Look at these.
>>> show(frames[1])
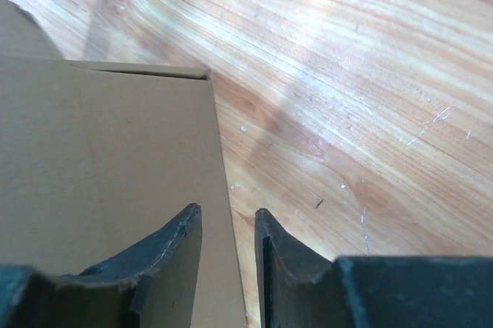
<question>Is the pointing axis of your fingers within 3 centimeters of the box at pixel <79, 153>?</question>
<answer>No.</answer>
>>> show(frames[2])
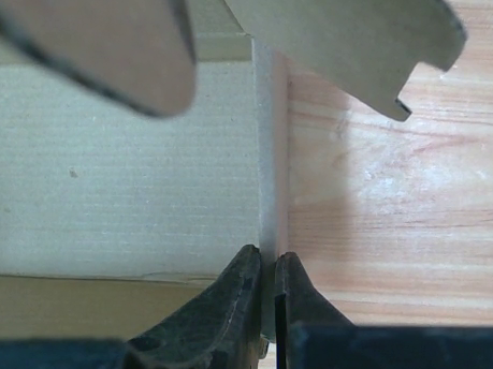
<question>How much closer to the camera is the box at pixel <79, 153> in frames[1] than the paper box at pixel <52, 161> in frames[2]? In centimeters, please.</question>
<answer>5.9</answer>
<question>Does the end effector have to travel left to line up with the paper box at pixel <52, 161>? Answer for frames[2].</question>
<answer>Yes.</answer>
